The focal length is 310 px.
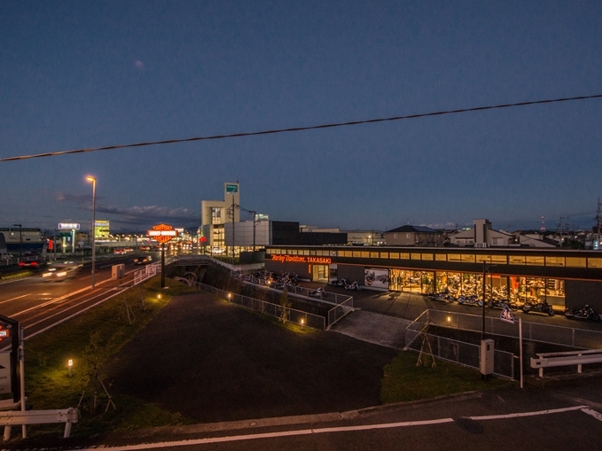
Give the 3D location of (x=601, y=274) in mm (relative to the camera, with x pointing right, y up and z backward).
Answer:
(22108, -3630, -22816)

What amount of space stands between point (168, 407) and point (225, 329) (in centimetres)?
956

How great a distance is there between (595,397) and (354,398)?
7.30 metres

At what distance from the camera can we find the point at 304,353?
49.6 ft

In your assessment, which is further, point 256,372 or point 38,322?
point 38,322

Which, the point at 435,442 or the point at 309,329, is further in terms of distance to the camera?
the point at 309,329

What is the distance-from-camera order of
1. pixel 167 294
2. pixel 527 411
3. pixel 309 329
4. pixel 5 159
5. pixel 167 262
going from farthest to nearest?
pixel 167 262 → pixel 167 294 → pixel 309 329 → pixel 527 411 → pixel 5 159

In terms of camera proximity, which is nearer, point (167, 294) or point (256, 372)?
point (256, 372)

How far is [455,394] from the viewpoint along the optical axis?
32.3 feet

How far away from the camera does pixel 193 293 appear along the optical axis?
3084cm

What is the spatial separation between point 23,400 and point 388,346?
48.5ft

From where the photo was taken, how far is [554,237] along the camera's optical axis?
7531 cm

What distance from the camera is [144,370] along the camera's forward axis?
1267 cm

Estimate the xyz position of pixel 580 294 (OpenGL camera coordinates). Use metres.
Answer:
(21.16, -5.28, -23.52)

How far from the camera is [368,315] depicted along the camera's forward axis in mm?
22491

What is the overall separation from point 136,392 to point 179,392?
143cm

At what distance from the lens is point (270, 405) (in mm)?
9648

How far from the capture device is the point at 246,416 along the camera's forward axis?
8.93m

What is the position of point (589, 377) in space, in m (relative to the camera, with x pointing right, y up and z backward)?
(10.02, -5.29, -10.80)

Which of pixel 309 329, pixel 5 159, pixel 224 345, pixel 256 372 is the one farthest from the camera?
pixel 309 329

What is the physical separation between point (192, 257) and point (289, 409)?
4825cm

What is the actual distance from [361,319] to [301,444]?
15181 mm

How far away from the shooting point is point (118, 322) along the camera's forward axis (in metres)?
19.3
